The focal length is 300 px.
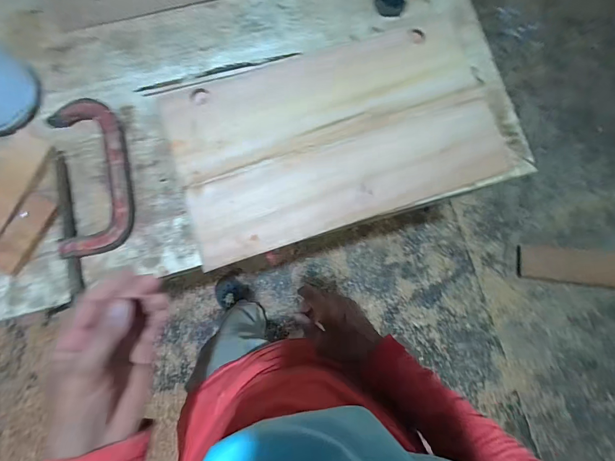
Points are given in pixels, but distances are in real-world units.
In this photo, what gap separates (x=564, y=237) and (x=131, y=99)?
1.88 m

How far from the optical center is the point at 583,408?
4.625 ft

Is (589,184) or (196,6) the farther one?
(589,184)

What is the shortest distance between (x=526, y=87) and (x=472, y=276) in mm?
998

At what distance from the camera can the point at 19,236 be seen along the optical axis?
543 millimetres

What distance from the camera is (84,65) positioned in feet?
1.97

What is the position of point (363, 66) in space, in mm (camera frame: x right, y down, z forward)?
(114, -336, 623)

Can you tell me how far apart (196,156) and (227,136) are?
0.07 m

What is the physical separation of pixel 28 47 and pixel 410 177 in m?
0.78

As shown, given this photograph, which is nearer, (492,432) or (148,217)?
(492,432)

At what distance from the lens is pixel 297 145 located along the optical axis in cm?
59.4

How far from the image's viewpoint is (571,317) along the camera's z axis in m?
1.45

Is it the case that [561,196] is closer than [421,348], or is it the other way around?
[421,348]

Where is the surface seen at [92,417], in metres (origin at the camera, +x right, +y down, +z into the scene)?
(-0.175, 0.153, 0.249)

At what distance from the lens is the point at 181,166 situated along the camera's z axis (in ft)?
1.88

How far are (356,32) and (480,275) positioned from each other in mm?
1256

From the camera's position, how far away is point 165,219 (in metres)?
0.57

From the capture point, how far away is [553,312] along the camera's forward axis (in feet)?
4.78

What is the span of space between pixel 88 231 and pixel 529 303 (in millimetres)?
1770

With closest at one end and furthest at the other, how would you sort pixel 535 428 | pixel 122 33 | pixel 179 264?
pixel 179 264 < pixel 122 33 < pixel 535 428

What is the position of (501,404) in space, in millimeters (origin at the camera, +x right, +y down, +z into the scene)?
(867, 775, 1358)

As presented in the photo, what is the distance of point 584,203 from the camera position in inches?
60.27

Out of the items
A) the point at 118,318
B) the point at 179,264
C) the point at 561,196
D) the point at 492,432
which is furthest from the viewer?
the point at 561,196
